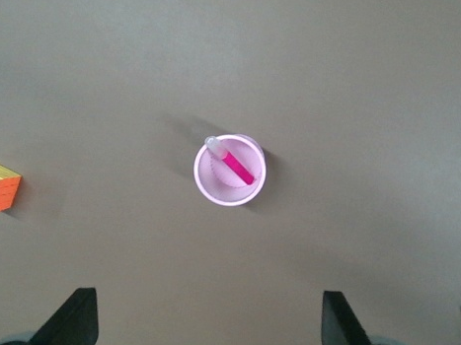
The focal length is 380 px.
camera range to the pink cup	509 millimetres
